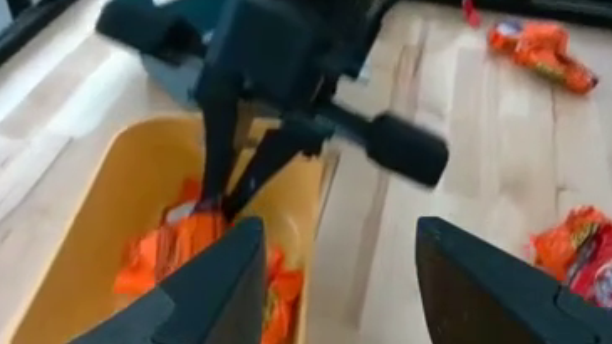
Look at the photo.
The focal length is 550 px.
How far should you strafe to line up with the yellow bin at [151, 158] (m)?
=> Estimate: 0.111 m to the left.
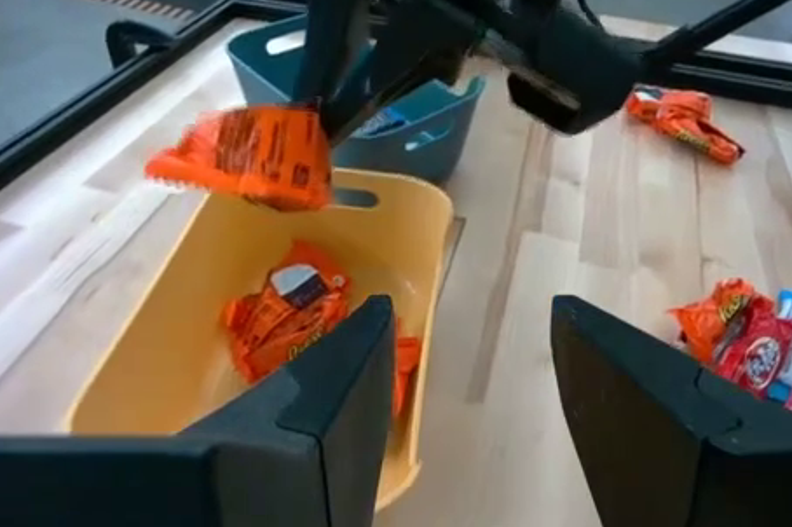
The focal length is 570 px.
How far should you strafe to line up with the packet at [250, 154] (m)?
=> Estimate: 0.064 m to the left.
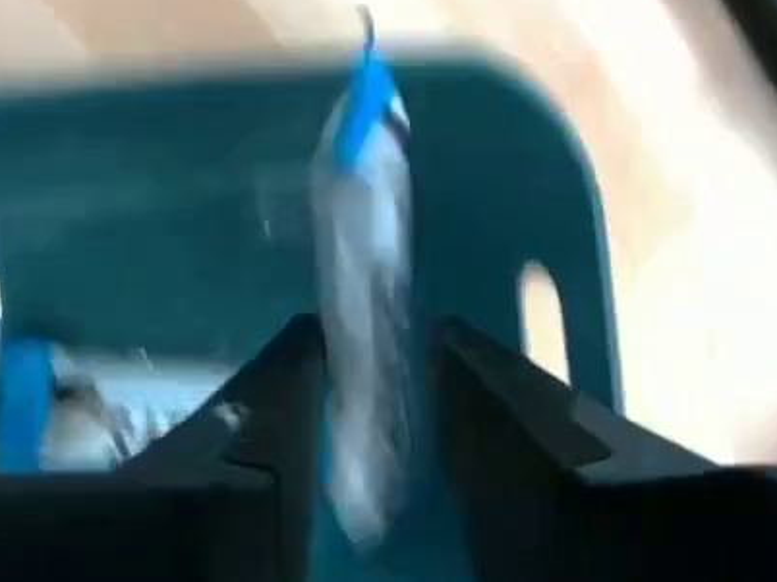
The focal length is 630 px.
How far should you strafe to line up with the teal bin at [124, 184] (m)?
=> Estimate: 0.065 m to the left.
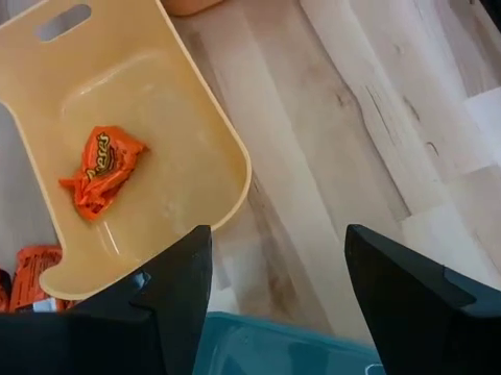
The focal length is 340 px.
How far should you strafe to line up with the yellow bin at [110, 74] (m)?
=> Estimate: 0.143 m to the left.
